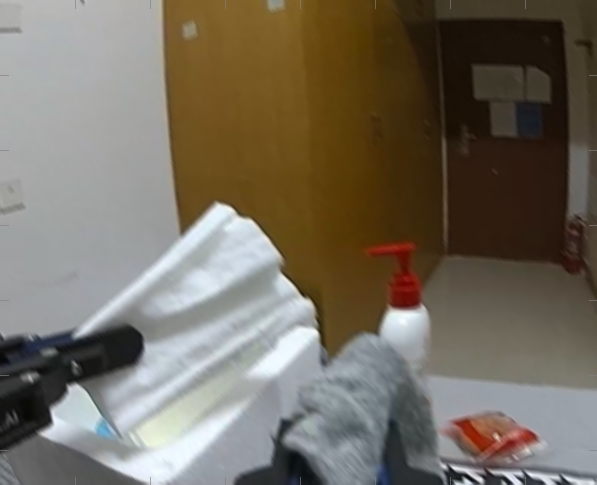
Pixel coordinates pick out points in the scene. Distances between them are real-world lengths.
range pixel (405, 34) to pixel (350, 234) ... 4.9 feet
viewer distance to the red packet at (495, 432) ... 1.2 feet
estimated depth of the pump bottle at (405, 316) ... 1.2 feet
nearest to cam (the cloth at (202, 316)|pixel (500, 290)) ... The cloth at (202, 316)
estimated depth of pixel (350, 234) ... 6.0 feet
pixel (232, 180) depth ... 5.4 feet
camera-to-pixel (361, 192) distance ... 6.3 feet
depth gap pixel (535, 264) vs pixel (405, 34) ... 2.9 feet
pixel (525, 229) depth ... 11.5 feet
